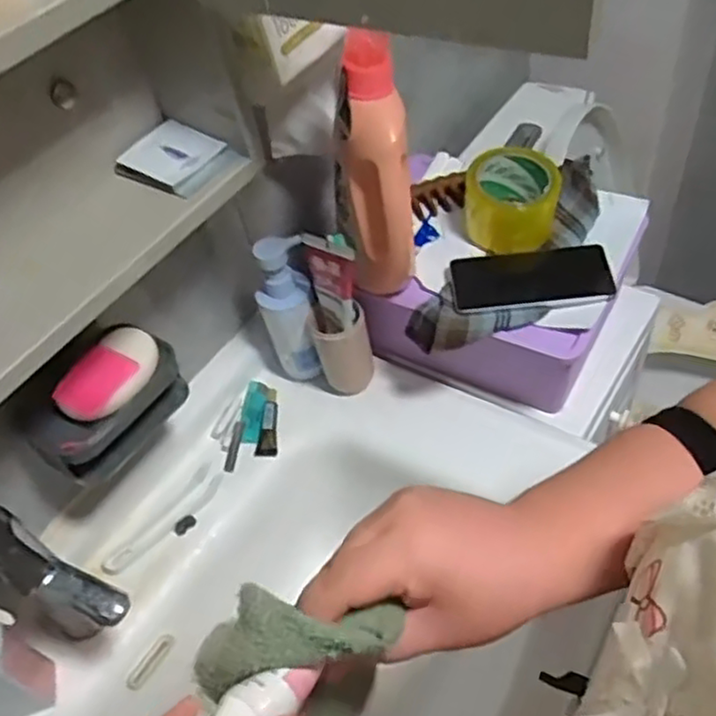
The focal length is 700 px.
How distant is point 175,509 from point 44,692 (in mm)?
201

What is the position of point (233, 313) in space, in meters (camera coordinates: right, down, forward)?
(-0.141, -0.050, 0.827)

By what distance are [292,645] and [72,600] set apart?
0.351 metres

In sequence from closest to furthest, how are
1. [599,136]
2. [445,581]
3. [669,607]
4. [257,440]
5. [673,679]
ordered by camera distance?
[673,679], [669,607], [445,581], [257,440], [599,136]

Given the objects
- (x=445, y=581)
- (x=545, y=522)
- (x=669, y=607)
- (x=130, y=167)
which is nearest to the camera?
(x=669, y=607)

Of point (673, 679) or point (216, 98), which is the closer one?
point (673, 679)

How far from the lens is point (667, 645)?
23.5cm

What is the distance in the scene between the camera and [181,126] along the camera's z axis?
0.616m

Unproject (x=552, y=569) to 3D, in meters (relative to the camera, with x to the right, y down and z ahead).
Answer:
(0.089, 0.097, 0.311)

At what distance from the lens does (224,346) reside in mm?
836

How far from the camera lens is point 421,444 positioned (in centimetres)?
77.5

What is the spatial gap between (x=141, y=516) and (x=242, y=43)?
1.523ft

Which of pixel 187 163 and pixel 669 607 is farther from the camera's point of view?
pixel 187 163

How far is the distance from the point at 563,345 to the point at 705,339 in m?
0.756

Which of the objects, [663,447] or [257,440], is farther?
[257,440]

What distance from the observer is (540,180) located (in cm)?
78.9

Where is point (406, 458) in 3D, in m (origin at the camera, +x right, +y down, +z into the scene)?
(0.055, 0.113, 0.773)

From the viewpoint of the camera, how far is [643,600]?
0.856ft

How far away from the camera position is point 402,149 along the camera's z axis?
2.117ft

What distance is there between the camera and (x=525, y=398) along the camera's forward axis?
76.4 centimetres

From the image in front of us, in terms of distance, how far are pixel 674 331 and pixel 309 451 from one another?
0.833 metres

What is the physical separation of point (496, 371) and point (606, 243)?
0.180 m

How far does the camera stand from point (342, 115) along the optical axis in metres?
0.649
